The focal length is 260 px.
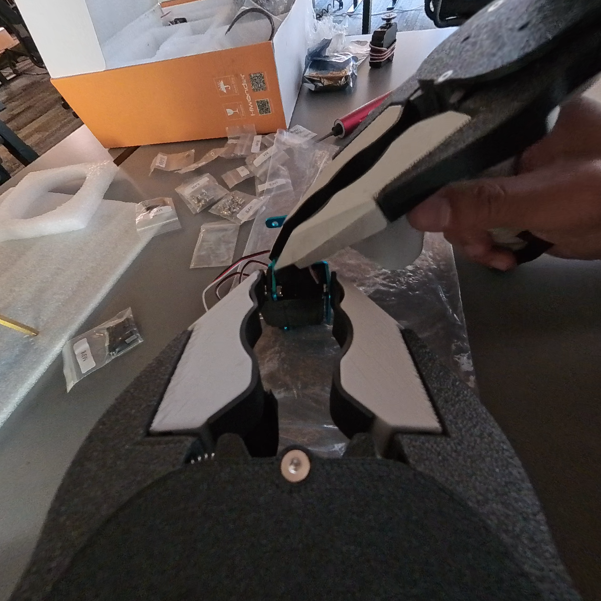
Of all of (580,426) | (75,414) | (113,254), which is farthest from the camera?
(113,254)

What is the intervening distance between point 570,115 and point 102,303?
12.82 inches

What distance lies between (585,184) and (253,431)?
19.9cm

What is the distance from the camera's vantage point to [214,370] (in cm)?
7.7

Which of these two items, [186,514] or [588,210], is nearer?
[186,514]

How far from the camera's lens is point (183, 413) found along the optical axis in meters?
0.065

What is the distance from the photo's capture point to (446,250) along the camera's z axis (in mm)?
205

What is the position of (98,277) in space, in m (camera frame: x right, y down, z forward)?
(-0.190, -0.022, 0.240)

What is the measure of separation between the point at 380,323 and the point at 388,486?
56 millimetres

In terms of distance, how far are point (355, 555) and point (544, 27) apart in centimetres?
15.0

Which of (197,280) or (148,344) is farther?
(197,280)

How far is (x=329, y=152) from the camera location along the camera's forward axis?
28.8cm

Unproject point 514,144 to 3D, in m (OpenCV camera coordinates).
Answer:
(0.070, -0.051, 0.084)

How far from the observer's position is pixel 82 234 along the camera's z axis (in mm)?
277

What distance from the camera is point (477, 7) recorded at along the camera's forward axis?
1307 mm

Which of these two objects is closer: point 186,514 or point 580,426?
point 186,514

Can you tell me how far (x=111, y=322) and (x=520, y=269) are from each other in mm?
321

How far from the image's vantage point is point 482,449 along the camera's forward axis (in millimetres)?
58

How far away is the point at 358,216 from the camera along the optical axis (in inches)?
4.23

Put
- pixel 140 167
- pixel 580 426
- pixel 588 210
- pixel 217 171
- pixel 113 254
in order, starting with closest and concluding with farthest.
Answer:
1. pixel 588 210
2. pixel 580 426
3. pixel 113 254
4. pixel 217 171
5. pixel 140 167

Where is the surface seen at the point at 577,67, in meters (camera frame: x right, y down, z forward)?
(0.081, -0.068, 0.075)

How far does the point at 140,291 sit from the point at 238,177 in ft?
0.530

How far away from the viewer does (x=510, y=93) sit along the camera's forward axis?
8.2 centimetres
